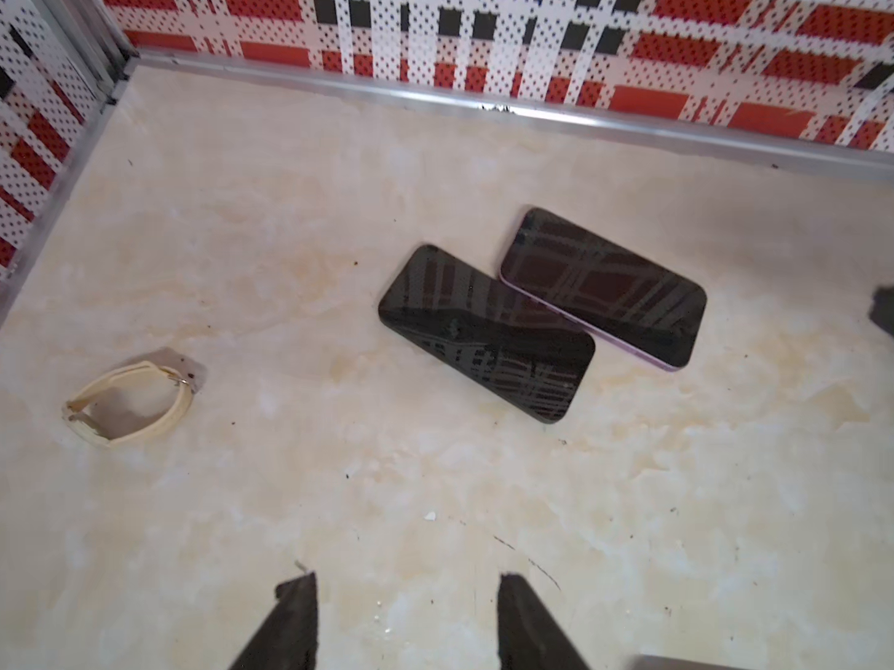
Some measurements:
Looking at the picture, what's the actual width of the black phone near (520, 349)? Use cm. 7.0 cm.
